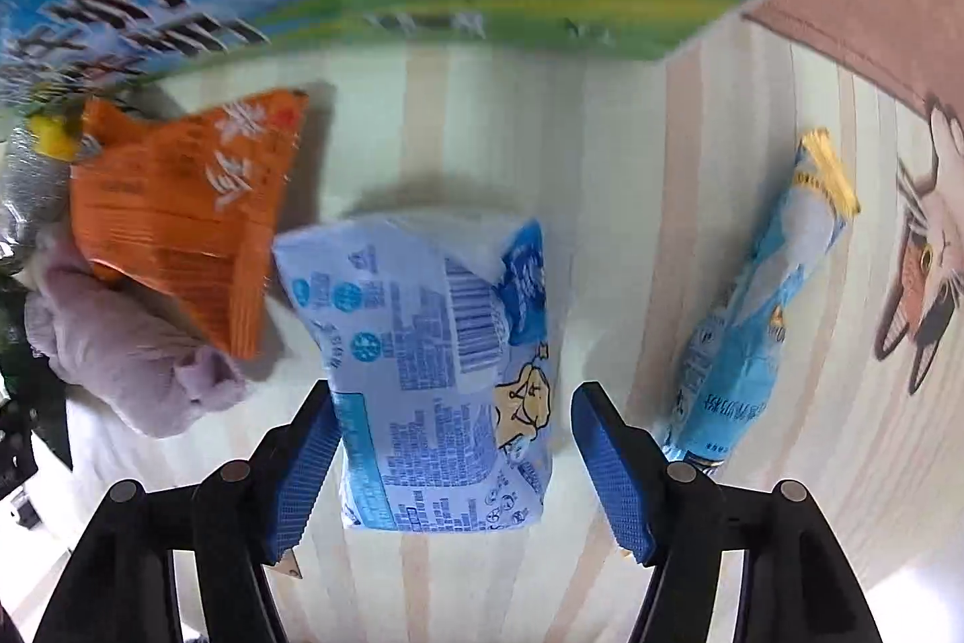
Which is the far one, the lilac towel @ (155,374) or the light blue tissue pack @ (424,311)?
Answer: the lilac towel
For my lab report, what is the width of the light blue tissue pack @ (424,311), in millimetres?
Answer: 56 millimetres
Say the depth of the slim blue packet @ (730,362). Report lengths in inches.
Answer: 4.0 inches
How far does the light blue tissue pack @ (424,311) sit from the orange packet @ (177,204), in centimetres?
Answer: 7.6 centimetres
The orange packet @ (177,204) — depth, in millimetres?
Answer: 94 millimetres
